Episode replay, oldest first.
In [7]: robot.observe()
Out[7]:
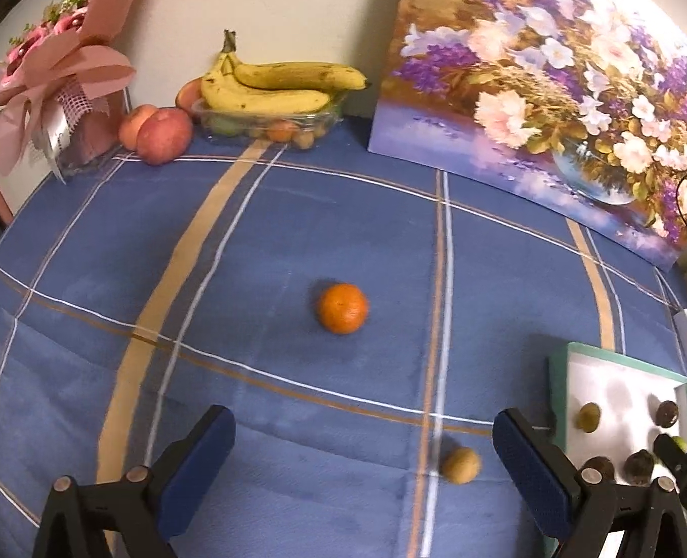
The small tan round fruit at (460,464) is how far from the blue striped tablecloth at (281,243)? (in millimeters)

About 223mm.

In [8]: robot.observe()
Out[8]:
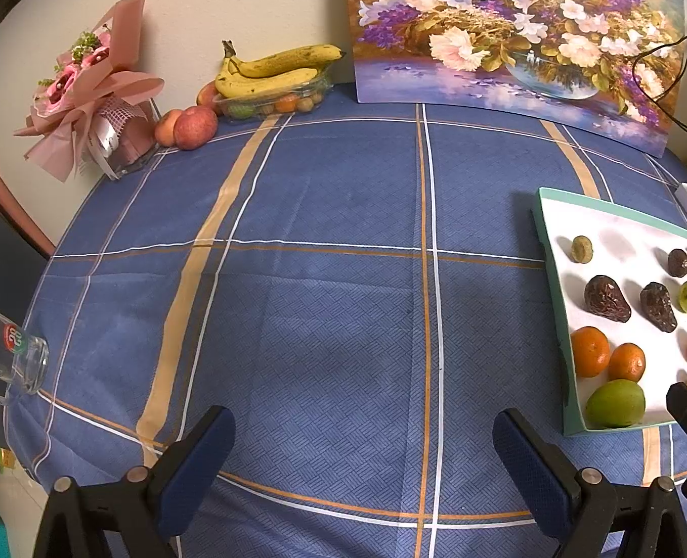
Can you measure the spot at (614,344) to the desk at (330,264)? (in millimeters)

About 265mm.

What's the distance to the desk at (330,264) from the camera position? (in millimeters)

About 269mm.

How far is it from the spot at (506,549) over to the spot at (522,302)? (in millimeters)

About 193mm.

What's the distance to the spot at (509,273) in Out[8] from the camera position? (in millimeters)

About 241mm.

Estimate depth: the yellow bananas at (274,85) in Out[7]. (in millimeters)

About 326mm.

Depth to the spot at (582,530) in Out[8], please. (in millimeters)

About 34mm.

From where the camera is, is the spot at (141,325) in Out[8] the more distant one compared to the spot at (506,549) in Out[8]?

Yes.

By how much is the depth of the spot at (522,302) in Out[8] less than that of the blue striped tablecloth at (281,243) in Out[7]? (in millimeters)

43mm.

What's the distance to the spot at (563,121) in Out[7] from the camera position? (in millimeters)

About 273mm.

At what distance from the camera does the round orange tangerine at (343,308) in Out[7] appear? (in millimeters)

About 212mm.

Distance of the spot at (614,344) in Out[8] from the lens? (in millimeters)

About 187mm.

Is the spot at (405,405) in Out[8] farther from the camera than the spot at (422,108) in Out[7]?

No.

